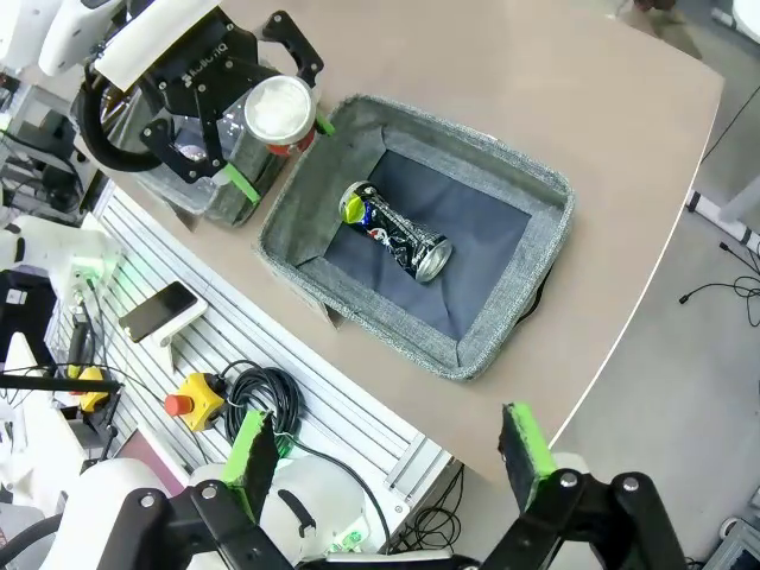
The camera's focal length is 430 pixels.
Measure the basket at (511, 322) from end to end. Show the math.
Actual span ~ 22.6 cm
Edge pixels: (361, 325), (474, 132)
Span in the image = sqrt((474 - 361)**2 + (325 - 132)**2) = 224 px
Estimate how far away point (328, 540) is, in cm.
50.3
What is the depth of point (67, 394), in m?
0.79
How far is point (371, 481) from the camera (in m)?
0.61
